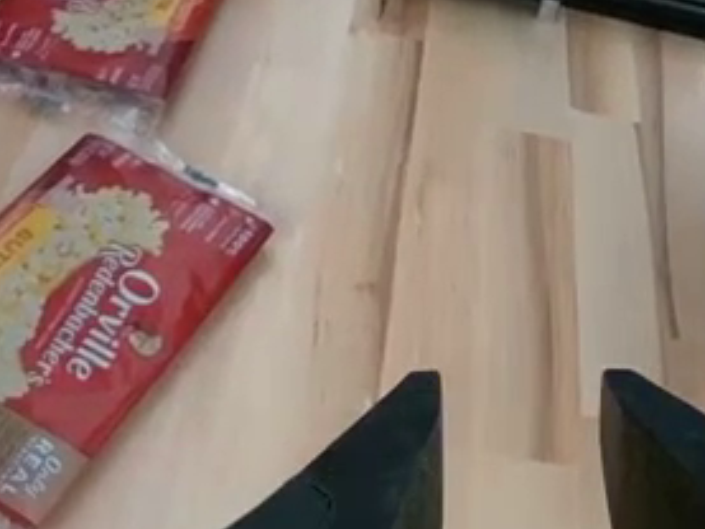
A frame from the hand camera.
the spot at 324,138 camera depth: 44.2 cm
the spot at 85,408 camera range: 32.4 cm
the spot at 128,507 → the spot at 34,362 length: 6.6 cm
